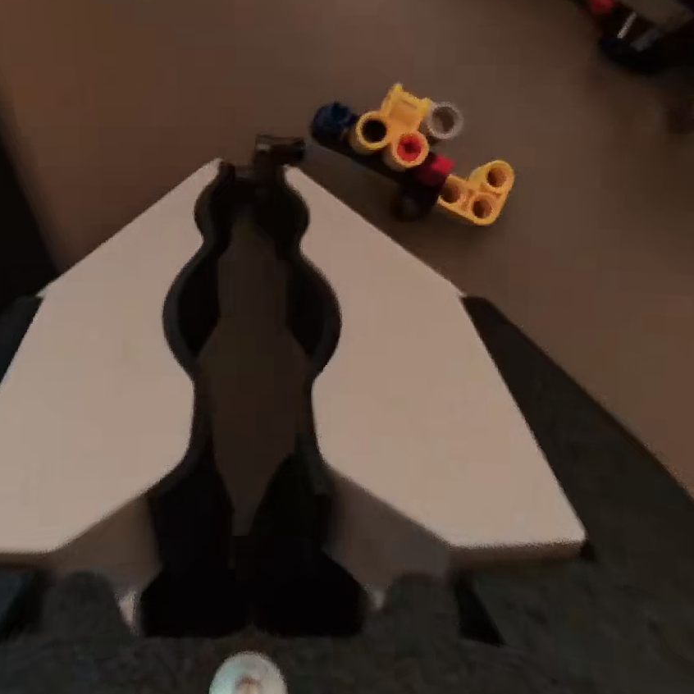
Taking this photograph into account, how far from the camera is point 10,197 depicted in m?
0.13

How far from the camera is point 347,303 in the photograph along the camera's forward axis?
9.5 cm

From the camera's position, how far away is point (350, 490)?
73 millimetres

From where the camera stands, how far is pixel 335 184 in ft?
0.50

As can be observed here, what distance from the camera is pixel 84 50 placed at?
0.448 feet

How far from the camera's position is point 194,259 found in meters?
0.10

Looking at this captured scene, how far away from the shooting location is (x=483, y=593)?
0.220ft

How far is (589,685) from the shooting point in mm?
58

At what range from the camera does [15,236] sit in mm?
129
